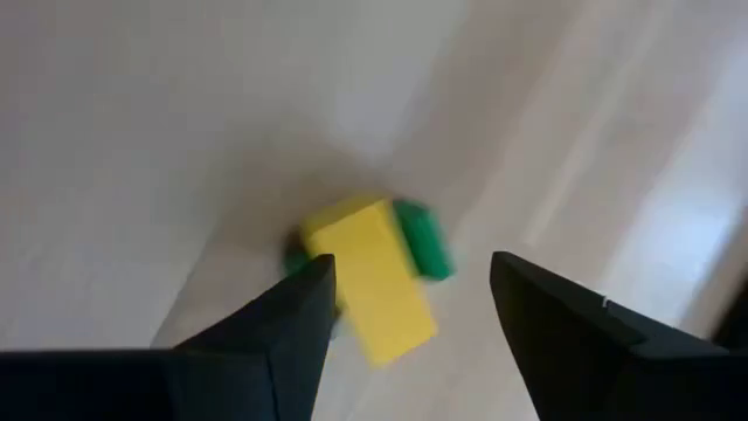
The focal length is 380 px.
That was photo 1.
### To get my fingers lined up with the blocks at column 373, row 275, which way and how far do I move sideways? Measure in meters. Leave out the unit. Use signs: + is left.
0.010

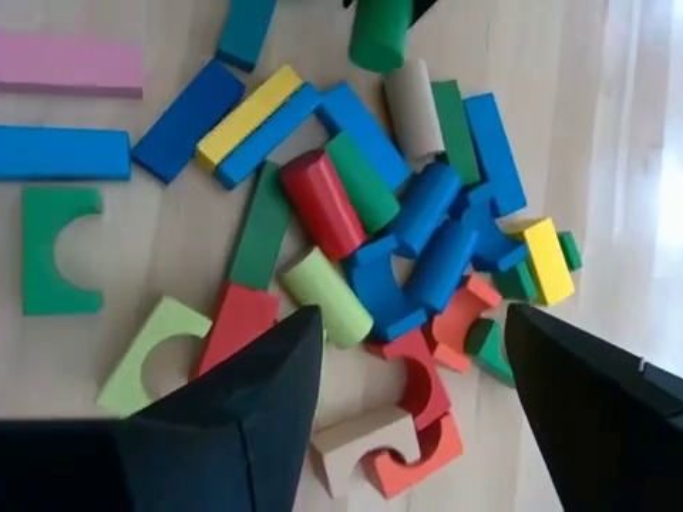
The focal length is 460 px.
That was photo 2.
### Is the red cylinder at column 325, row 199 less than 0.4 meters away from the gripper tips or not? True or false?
True.

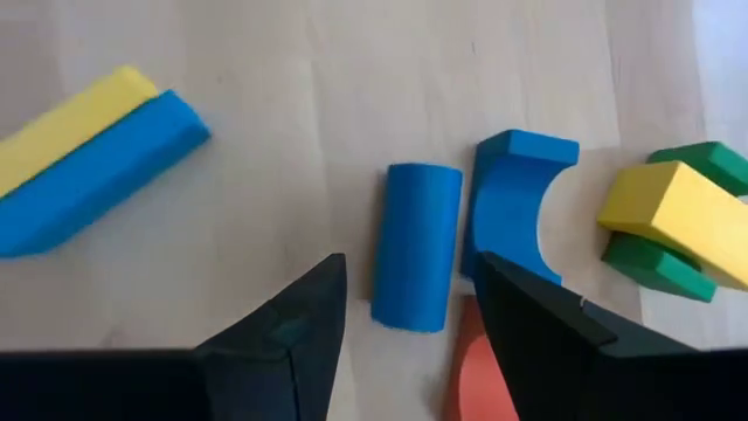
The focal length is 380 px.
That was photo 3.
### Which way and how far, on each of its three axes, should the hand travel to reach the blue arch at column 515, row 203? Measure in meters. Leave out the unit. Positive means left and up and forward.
-0.050, 0.003, 0.054

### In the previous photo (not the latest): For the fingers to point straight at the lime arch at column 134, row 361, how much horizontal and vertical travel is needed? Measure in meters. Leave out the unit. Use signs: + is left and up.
0.126, -0.072

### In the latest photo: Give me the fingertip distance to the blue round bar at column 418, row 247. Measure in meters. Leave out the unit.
0.031

